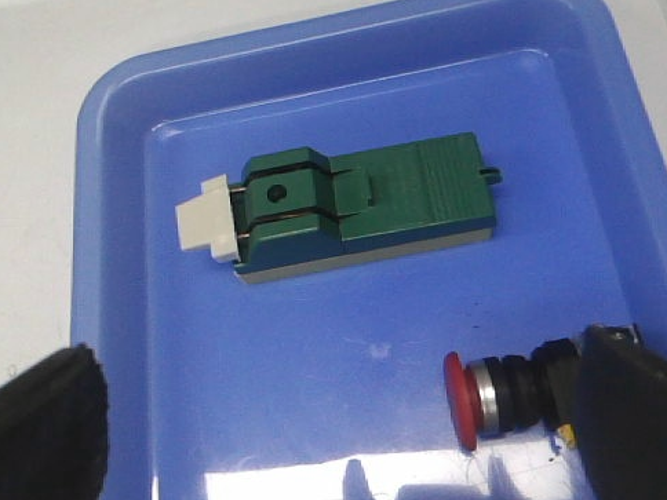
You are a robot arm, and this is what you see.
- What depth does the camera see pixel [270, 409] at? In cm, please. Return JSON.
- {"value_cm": 29.9}
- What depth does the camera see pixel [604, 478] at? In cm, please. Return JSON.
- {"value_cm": 9.5}
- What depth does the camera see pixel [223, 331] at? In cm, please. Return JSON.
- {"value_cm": 31.5}
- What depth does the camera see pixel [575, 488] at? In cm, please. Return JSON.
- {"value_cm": 27.1}
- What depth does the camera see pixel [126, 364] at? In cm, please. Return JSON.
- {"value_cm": 30.3}
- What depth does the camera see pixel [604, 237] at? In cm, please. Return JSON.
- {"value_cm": 30.1}
